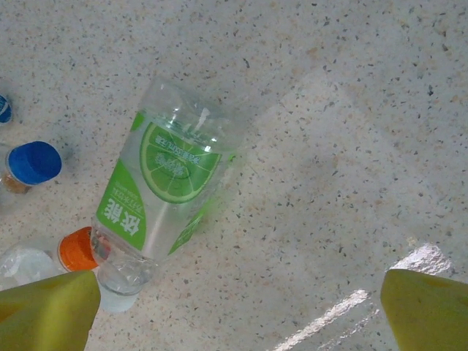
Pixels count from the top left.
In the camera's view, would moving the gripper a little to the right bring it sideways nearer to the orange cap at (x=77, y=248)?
no
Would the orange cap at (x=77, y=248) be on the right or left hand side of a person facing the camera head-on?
right
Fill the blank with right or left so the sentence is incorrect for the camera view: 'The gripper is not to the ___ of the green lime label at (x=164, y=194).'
right
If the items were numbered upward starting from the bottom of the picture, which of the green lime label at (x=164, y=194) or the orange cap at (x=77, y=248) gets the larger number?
the green lime label
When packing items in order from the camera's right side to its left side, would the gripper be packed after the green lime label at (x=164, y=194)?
no
